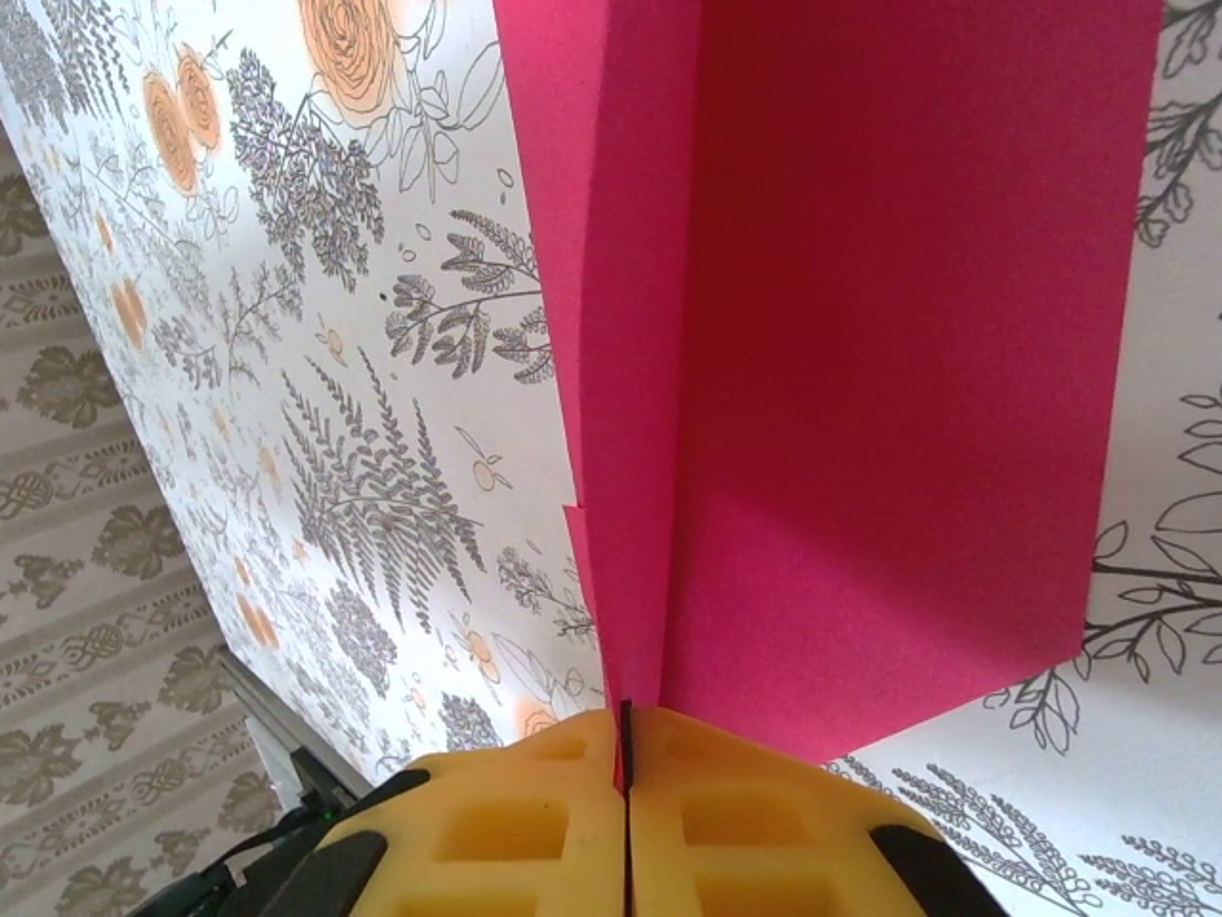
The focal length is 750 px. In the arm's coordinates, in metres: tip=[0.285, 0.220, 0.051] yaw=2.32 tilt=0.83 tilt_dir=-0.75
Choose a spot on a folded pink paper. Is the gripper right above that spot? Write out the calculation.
Folded pink paper: at (879, 363)
Going straight down, the gripper lands at: (792, 614)
Gap right in the image ≈ 0.007 m
Gap up in the image ≈ 0.043 m
Image right, in the arm's axes = (cos(yaw), sin(yaw)) = (cos(2.32), sin(2.32)) = (-0.681, 0.732)
Image up, in the arm's axes = (-sin(yaw), cos(yaw)) = (-0.732, -0.681)
Move = gap right × image right + gap up × image up = 0.007 × (-0.681, 0.732) + 0.043 × (-0.732, -0.681) = (-0.036, -0.024) m
Target = tip + move = (0.285, 0.220) + (-0.036, -0.024) = (0.249, 0.196) m
Length of the move = √((-0.036)² + (-0.024)²) = 0.043 m
Lined up (within 0.02 m)? 0.043 ≥ 0.02, so no
